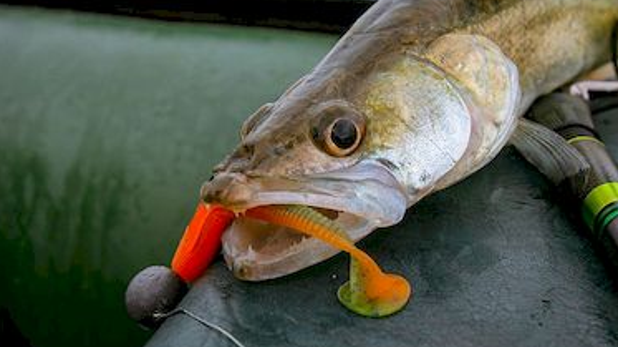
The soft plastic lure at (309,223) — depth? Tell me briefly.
Its depth is about 276 millimetres.
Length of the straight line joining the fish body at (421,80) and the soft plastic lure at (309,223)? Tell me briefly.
Roughly 85 millimetres.
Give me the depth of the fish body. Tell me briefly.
339 millimetres or so.
